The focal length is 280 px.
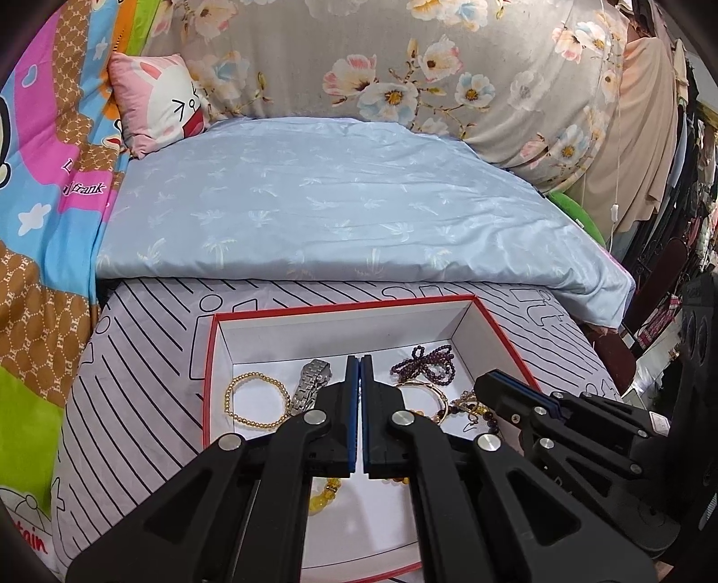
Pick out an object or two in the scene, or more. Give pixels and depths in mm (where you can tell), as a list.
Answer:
- thin gold bead bracelet (258, 399)
- pale blue quilt (341, 206): 398 mm

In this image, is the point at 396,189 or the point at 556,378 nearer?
the point at 556,378

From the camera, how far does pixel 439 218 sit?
43.3 cm

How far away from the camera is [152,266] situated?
0.819 ft

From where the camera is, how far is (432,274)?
33.4cm

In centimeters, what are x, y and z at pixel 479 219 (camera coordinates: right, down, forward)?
(22.4, -13.4, 46.8)

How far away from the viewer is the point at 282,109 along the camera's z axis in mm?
811

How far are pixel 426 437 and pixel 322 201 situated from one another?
0.384 metres

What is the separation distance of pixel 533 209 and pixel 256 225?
2.441 feet

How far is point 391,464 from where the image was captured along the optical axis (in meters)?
0.064

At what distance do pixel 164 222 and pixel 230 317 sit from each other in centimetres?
23.2

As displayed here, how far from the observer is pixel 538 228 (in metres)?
0.543

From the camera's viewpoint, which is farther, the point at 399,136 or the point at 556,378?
the point at 399,136

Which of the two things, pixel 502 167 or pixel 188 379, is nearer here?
pixel 188 379

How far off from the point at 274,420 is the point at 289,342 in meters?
0.065

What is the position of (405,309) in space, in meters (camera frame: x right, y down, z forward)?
(0.039, 0.015, 0.231)

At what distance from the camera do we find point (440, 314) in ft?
0.816

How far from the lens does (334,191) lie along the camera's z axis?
43.8cm
